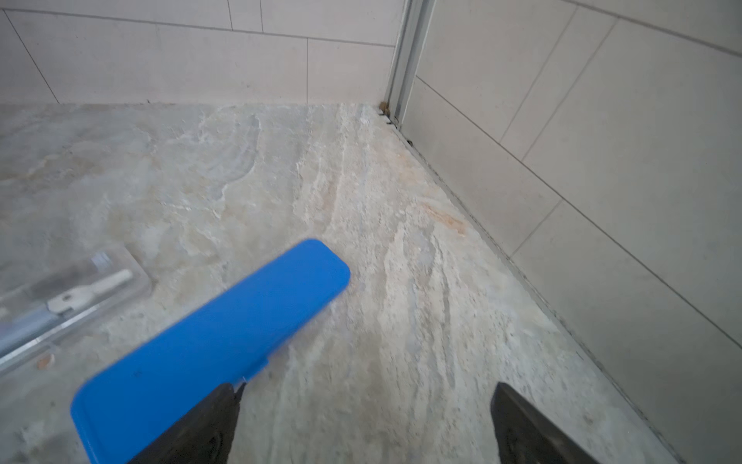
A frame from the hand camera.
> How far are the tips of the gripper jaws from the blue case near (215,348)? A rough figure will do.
4 in
